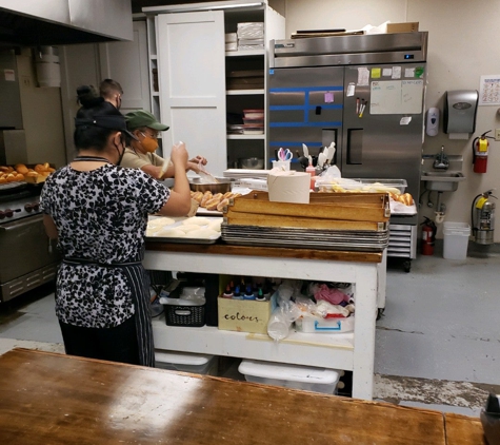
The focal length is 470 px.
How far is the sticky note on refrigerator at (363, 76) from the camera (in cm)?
428.1
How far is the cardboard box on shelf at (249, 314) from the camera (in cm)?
201.2
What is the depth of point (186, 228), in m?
2.107
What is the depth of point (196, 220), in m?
2.252
